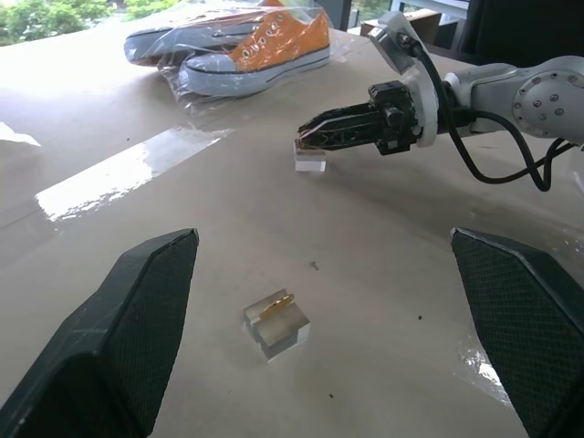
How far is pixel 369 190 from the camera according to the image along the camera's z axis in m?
0.340

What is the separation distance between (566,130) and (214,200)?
28.0 cm

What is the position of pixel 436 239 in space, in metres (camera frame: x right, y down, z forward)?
(0.118, 0.017, 0.297)

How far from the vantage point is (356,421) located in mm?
183

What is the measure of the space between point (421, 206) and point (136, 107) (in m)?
0.343

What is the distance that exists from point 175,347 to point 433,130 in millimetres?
285

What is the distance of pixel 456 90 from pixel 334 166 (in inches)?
5.02

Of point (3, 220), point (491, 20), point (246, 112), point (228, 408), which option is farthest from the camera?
point (491, 20)

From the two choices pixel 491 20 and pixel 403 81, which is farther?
pixel 491 20

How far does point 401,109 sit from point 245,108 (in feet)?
0.705

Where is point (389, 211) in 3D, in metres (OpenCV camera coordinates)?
(0.084, -0.006, 0.319)

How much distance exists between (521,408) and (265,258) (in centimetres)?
20.4

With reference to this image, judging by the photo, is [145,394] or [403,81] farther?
[403,81]

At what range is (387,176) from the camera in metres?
0.359

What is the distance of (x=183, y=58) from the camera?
441 millimetres

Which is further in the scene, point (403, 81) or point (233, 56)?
point (233, 56)

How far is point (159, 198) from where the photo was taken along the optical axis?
0.306 m

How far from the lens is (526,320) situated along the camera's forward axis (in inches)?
2.74

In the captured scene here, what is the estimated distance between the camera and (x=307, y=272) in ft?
0.846

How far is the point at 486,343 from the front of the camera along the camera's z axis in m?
0.084

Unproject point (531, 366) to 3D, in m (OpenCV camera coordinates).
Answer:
(0.045, 0.028, 0.068)

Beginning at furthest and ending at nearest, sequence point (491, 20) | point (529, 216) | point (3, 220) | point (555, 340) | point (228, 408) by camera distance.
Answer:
1. point (491, 20)
2. point (529, 216)
3. point (3, 220)
4. point (228, 408)
5. point (555, 340)

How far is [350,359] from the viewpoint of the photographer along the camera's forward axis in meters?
0.210
